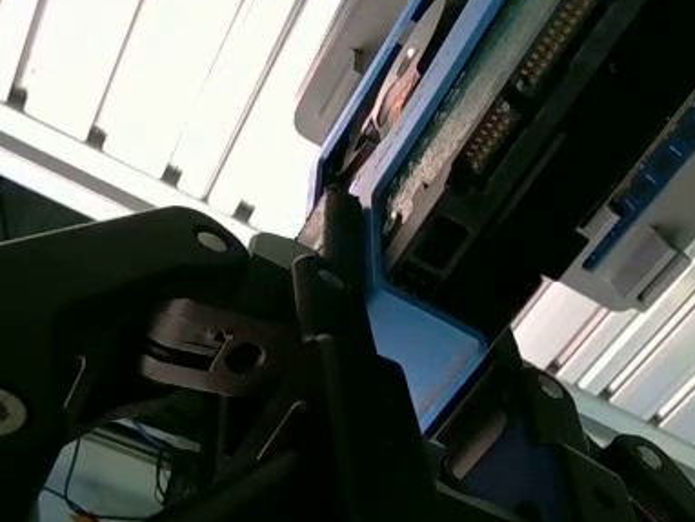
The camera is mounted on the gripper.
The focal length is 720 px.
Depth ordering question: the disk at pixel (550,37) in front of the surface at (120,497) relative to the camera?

Yes

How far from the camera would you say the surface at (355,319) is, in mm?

111 mm

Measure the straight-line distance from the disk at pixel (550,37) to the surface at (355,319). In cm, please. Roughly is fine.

6 cm

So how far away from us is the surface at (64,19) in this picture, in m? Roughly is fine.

0.33 m

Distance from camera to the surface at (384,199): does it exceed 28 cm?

No

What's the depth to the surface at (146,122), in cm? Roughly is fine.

35 cm

